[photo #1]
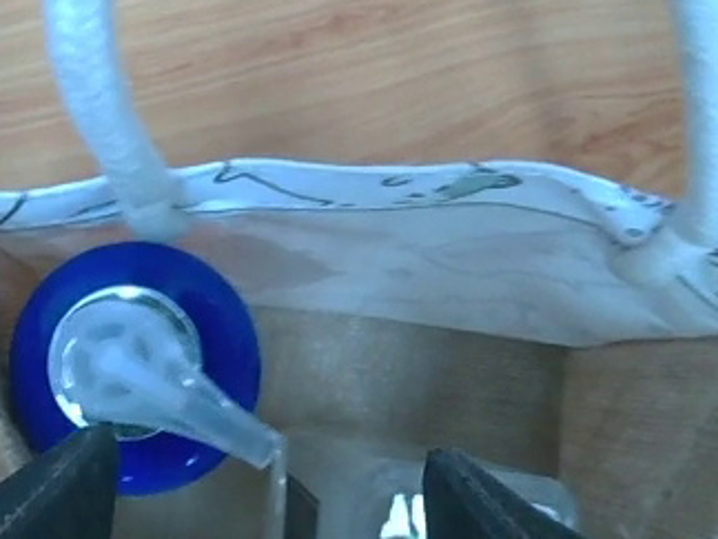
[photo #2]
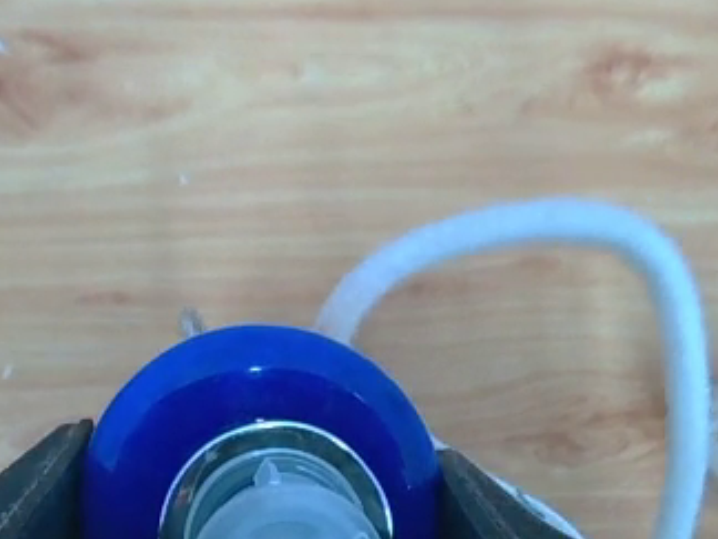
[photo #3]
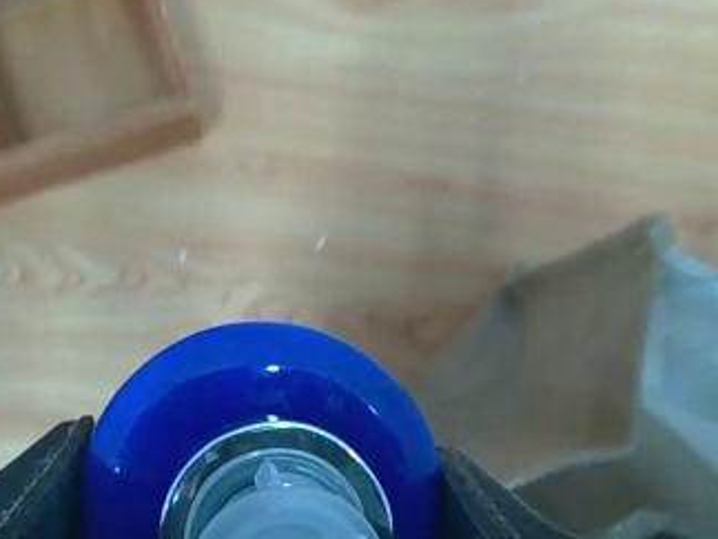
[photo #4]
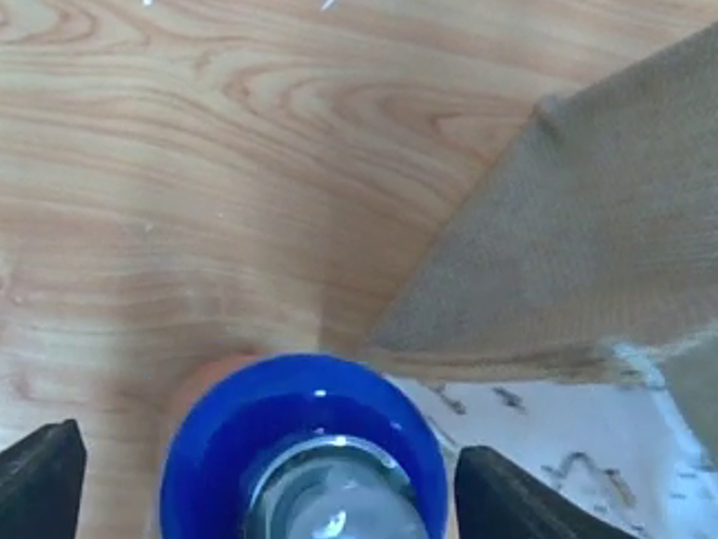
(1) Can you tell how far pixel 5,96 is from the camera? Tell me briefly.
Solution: That's 28.6 centimetres.
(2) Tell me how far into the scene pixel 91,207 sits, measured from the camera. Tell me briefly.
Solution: It's about 29.0 centimetres away.
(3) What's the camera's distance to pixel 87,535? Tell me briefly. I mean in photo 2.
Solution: Approximately 11.5 centimetres.
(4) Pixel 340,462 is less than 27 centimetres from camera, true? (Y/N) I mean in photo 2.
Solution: Y.
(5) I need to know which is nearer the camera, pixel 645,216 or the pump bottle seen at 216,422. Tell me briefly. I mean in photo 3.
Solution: It's the pump bottle seen at 216,422.
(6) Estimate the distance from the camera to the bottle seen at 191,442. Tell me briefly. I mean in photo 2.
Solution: About 11.7 centimetres from the camera.
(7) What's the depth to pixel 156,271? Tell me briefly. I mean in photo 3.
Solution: Depth: 39.8 centimetres.
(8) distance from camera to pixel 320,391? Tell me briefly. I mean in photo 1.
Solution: Close to 32.1 centimetres.
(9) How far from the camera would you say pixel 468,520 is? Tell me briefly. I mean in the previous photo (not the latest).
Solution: The camera is 11.1 centimetres from pixel 468,520.
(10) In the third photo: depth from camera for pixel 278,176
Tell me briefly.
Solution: Its depth is about 41.1 centimetres.
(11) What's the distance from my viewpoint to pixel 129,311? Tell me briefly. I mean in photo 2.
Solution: Somewhere near 40.6 centimetres.
